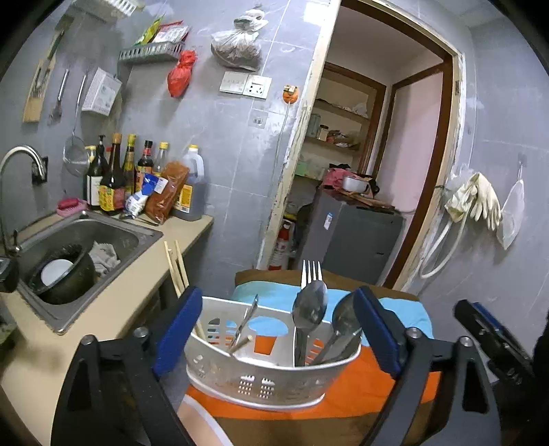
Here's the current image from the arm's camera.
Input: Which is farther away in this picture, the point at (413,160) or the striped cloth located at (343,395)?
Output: the point at (413,160)
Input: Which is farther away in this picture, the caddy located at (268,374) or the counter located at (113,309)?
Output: the counter
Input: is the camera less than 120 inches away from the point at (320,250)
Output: yes
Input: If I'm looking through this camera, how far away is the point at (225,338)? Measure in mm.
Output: 237 millimeters, roughly.
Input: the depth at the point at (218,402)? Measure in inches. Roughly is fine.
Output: The point at (218,402) sits about 8 inches away.
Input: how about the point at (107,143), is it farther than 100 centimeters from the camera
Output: no
